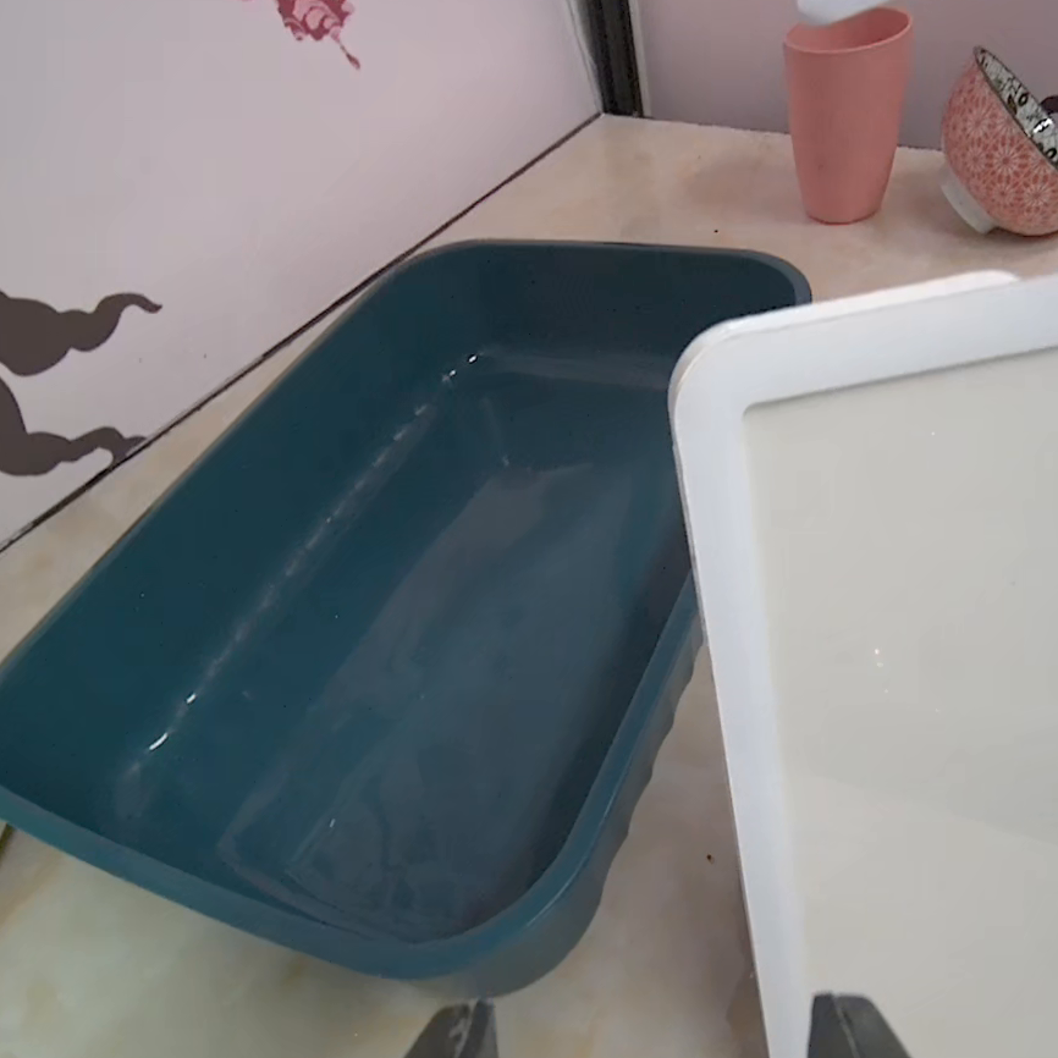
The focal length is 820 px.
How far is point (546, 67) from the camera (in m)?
0.754
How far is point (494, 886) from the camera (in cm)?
29.6
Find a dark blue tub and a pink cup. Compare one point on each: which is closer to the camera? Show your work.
Dark blue tub: pixel (335, 711), depth ≈ 35.8 cm
Pink cup: pixel (848, 59), depth ≈ 48.5 cm
Depths: 35.8 < 48.5
Closer: dark blue tub
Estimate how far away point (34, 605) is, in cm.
44.4
